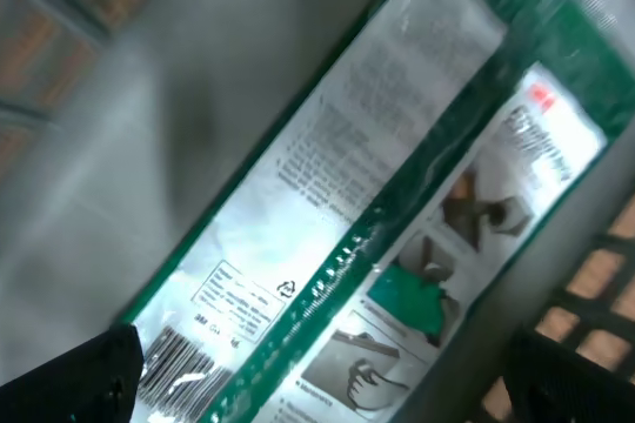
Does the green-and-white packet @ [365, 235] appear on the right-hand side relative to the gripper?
Yes.
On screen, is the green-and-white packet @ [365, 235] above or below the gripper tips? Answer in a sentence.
The green-and-white packet @ [365, 235] appears above the gripper tips in the photo.
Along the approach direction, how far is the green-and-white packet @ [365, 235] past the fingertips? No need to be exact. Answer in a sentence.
Moving straight along its axis, the tool tip reaches the level of the green-and-white packet @ [365, 235] after 8 cm.
